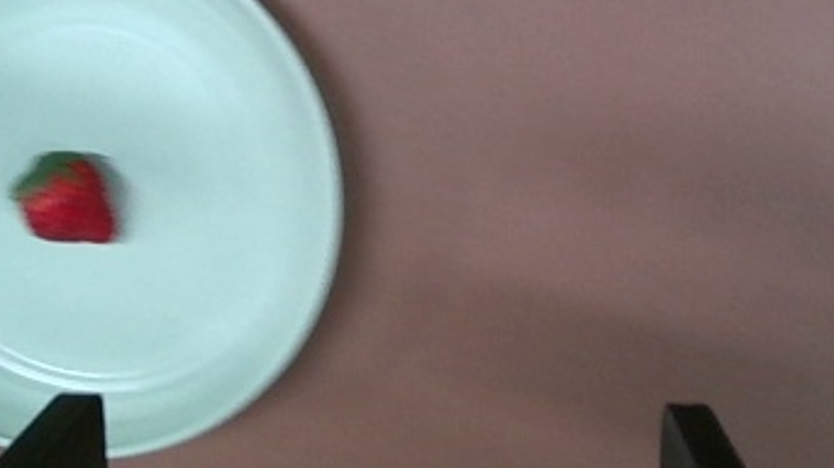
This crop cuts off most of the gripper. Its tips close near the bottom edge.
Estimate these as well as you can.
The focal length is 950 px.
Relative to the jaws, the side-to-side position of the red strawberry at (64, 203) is 12.2 centimeters left.
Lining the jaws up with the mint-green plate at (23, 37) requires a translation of 14.6 centimeters left and 6.8 centimeters up.
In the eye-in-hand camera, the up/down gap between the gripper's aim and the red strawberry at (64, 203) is 1.1 centimeters up.
